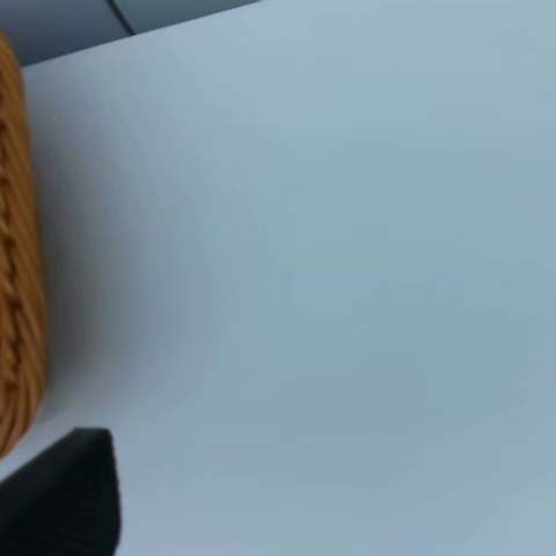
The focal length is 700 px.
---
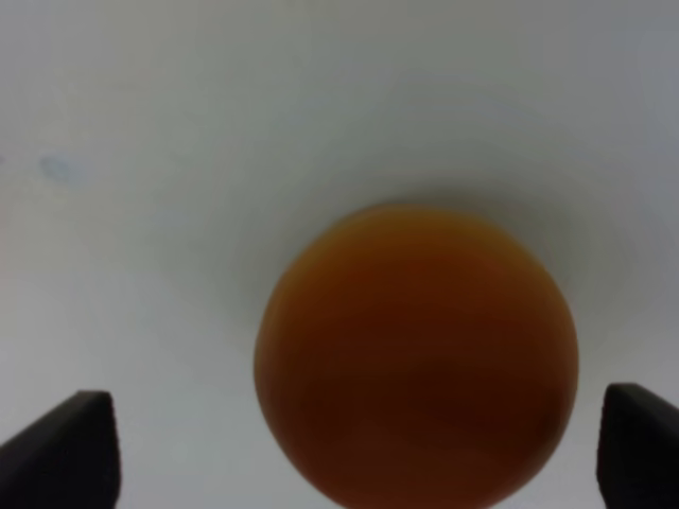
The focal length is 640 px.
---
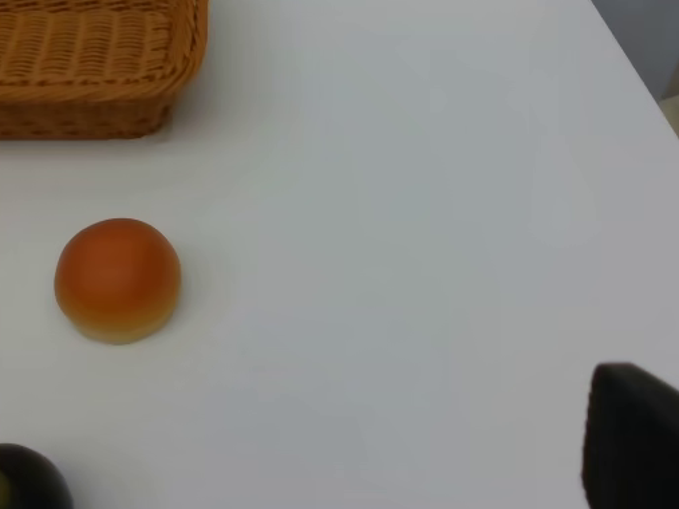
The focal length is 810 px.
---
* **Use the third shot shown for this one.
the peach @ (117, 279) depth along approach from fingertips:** 10.5 inches
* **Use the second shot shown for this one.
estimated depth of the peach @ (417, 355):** 5.4 inches
